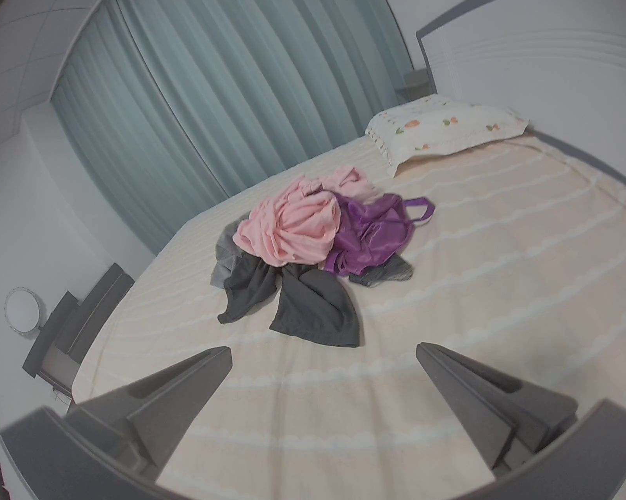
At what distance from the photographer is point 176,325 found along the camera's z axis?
17.53 inches

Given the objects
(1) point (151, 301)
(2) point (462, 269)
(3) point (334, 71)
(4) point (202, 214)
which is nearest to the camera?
(2) point (462, 269)

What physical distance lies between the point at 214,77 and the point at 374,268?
5.447 feet

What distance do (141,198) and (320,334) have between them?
2.514m

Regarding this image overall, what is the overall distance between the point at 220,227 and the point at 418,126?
85.8 centimetres

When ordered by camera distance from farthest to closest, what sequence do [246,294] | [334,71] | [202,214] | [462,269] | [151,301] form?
[202,214]
[334,71]
[151,301]
[246,294]
[462,269]

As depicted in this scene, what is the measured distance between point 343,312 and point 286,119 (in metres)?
1.428

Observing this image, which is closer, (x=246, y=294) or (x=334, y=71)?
(x=246, y=294)

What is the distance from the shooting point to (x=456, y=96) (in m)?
0.616

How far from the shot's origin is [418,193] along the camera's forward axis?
397mm

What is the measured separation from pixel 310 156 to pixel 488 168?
1263 mm

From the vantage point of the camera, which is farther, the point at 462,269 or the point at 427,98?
the point at 427,98

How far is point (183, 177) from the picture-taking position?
5.244 ft

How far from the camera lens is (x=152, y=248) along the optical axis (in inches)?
89.73

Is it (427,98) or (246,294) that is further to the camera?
(427,98)

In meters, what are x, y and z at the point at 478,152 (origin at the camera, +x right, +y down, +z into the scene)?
(0.437, -0.259, 0.406)

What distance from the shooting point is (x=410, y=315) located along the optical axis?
8.88 inches

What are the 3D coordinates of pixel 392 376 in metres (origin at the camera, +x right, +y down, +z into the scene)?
(0.084, 0.135, 0.185)

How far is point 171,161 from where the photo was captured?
1503mm

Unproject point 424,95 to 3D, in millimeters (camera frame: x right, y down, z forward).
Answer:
(619, -869, 864)

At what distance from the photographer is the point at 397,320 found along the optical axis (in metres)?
0.230

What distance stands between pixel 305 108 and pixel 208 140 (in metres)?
0.802

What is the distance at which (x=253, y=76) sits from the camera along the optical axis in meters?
1.070
